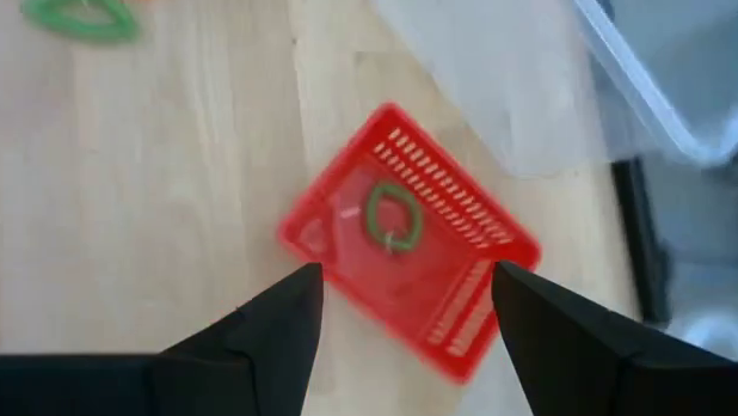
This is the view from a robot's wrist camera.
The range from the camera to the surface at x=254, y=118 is 0.275 m.
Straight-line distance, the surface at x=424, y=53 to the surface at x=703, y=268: 0.363 m.
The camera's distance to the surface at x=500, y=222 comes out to 0.270 m.
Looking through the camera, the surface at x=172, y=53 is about 0.259 m away.
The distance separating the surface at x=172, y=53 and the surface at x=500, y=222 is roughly 0.253 m.
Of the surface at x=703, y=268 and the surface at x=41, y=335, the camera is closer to the surface at x=41, y=335.
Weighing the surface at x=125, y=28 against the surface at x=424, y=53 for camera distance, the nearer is the surface at x=125, y=28.
